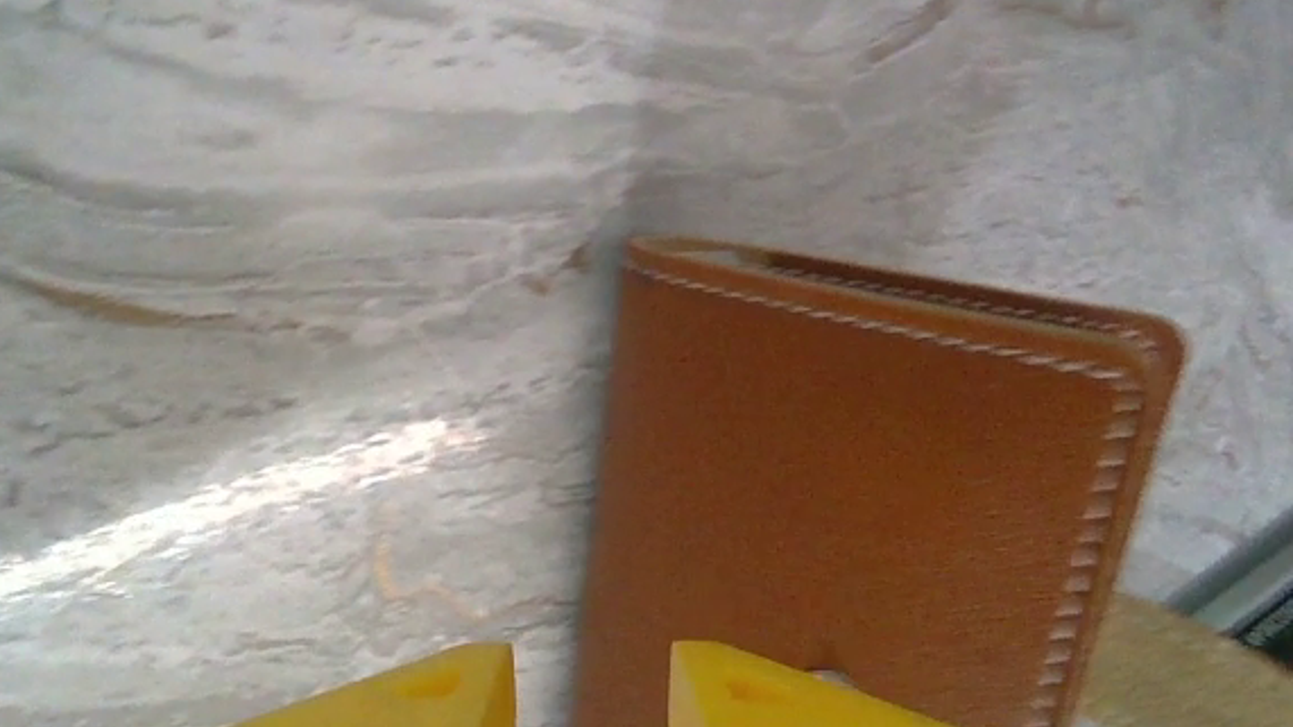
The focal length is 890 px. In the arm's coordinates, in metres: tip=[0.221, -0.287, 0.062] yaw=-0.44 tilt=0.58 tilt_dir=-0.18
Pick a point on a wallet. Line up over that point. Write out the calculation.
Wallet: at (872, 474)
Going straight down, the gripper lands at: (416, 508)
Gap right in the image ≈ 0.042 m
Gap up in the image ≈ 0.014 m
Image right, in the arm's axes = (cos(yaw), sin(yaw)) = (cos(-0.44), sin(-0.44)) = (0.905, -0.426)
Image up, in the arm's axes = (-sin(yaw), cos(yaw)) = (0.426, 0.905)
Move = gap right × image right + gap up × image up = 0.042 × (0.905, -0.426) + 0.014 × (0.426, 0.905) = (0.044, -0.005) m
Goal = tip + move = (0.221, -0.287) + (0.044, -0.005) = (0.265, -0.292) m
Distance to move = √(0.044² + (-0.005)²) = 0.044 m
Lined up to begin with (within 0.02 m)? 0.044 ≥ 0.02, so no
